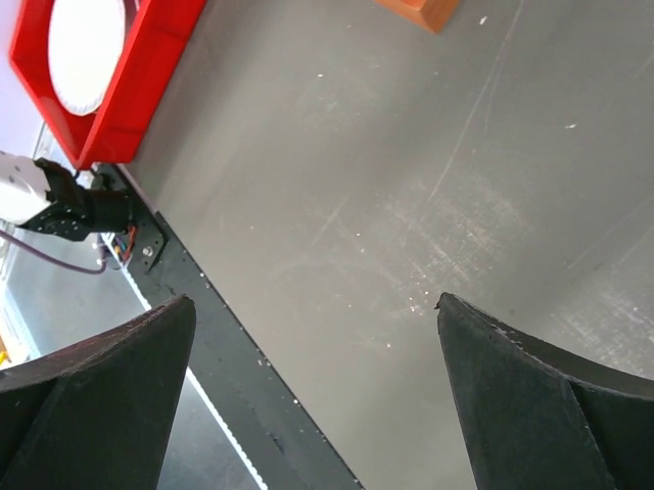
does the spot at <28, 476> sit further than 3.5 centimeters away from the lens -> Yes
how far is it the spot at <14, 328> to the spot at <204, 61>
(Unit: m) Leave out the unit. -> 0.753
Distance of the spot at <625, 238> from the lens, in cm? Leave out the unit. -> 28.3
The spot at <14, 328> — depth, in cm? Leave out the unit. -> 85.7
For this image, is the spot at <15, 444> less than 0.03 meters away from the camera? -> No
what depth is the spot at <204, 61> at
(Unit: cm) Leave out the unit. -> 50.1
